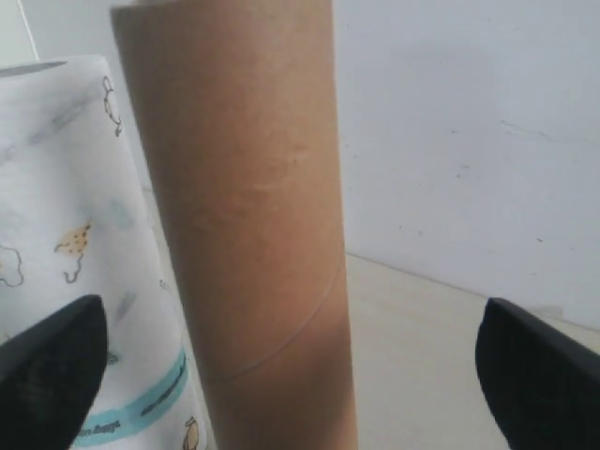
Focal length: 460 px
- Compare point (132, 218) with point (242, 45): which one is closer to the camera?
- point (242, 45)
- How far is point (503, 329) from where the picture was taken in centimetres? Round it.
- 11 centimetres
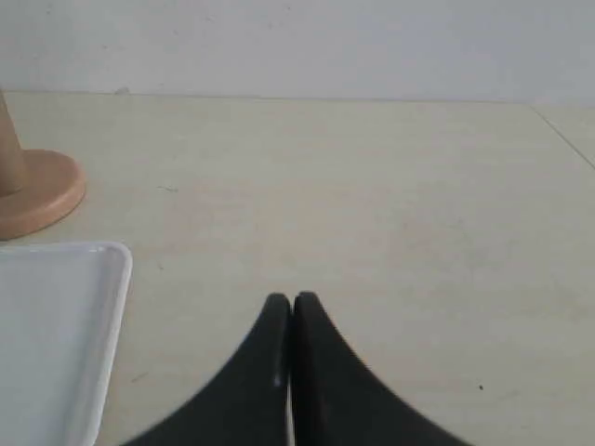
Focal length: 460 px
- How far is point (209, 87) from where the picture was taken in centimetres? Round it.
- 67 centimetres
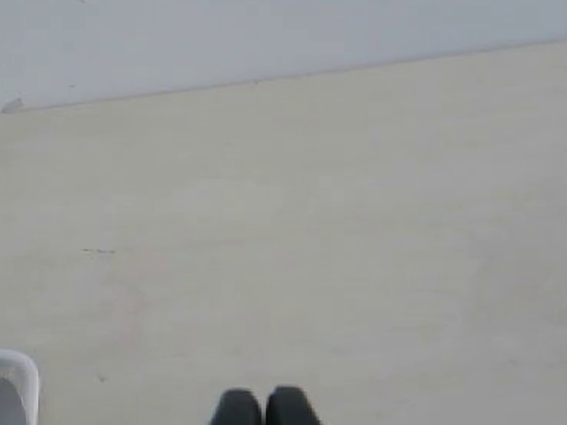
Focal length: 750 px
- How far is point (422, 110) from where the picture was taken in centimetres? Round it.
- 60 centimetres
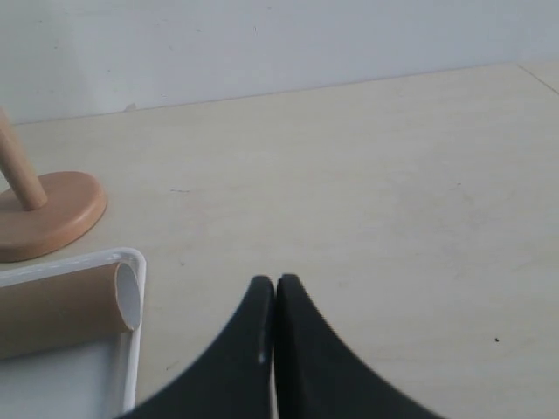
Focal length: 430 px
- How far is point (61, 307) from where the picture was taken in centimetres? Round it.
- 29 centimetres
